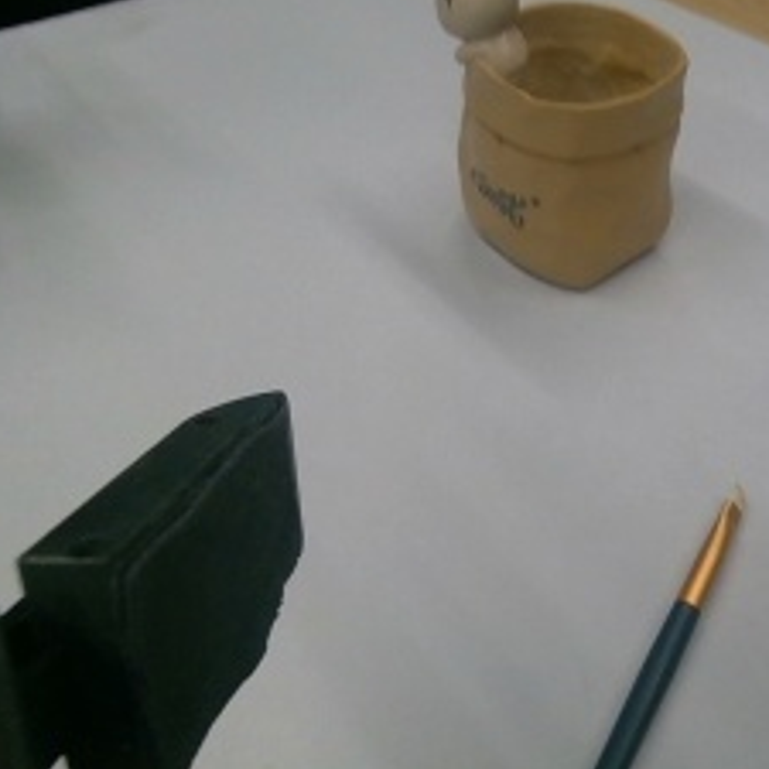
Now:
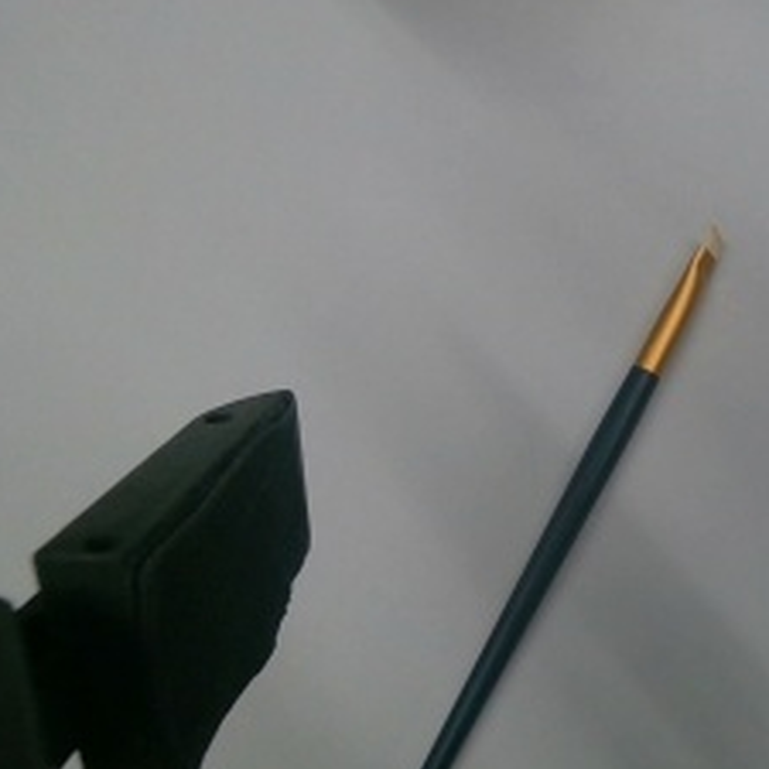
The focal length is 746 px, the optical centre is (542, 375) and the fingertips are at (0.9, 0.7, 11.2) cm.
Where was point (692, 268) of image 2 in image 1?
[722, 517]
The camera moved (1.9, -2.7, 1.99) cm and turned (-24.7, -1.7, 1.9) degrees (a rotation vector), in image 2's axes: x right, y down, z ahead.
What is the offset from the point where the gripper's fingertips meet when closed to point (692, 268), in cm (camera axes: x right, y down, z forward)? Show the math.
Same point in image 1: (722, 517)
Lens distortion: small
Corrected for the turn = (722, 517) rotated by (24.7, 1.7, -1.9) degrees = (748, 183)
Shift in y = 183 − 268 = -85 px
Pixels from centre = 183 − 375 = -192 px
Depth = (focal length × move down − pixels from centre × move ahead) ÷ shift = (746 × (-2.7) − (-192) × 1.99) ÷ (-85) = (-2014.2 − (-382.08)) ÷ (-85) = -1632.12 ÷ (-85) = 19.2 cm
Right of the camera = (x − centre x) × depth ÷ focal length = (692 − 542) × 19.2 ÷ 746 = 3.9 cm
Down from the camera = (y − centre y) × depth ÷ focal length = (268 − 375) × 19.2 ÷ 746 = -2.8 cm
Offset = (right, down, depth) − fingertips = (3.9, -2.8, 19.2) − (0.9, 0.7, 11.2) = (3.0, -3.5, 8.0) cm
If I closed now, would that point be between the fingertips? no
